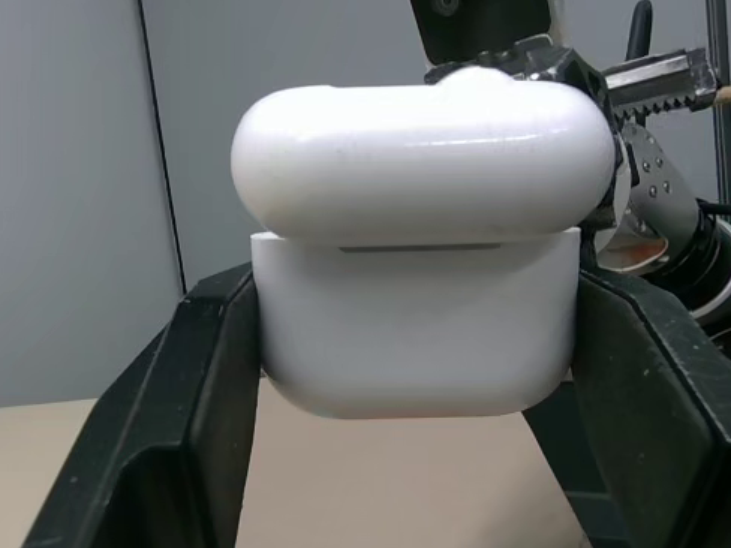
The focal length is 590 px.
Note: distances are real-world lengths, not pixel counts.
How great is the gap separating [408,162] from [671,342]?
38mm

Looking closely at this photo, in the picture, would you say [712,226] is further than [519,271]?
Yes

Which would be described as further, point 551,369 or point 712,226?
point 712,226

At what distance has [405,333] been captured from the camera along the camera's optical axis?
0.295ft

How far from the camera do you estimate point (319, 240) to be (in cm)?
8.0

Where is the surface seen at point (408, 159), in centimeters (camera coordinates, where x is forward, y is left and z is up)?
(7.3, -0.5, 1.4)

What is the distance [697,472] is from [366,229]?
47 mm

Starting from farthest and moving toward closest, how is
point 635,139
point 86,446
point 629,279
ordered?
point 635,139
point 629,279
point 86,446

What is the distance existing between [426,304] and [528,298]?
0.049 feet

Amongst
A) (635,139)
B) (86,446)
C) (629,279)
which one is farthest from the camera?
(635,139)

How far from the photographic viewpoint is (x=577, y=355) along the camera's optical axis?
0.305 ft

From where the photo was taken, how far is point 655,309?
0.076 metres

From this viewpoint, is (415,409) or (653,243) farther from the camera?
(653,243)

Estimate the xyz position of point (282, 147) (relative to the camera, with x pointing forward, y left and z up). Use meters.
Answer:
(0.073, 0.010, 0.016)

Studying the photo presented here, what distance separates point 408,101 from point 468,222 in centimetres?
1.8

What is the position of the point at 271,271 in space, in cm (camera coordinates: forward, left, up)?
(8.8, 1.4, 0.0)

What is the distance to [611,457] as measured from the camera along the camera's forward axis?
0.080 meters

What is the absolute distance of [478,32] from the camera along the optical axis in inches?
6.99

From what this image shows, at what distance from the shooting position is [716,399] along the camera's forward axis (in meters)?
0.063

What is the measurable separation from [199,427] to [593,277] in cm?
5.9

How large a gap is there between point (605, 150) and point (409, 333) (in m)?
0.038

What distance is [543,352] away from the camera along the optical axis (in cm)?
8.9

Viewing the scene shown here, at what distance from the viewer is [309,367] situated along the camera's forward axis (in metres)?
0.092
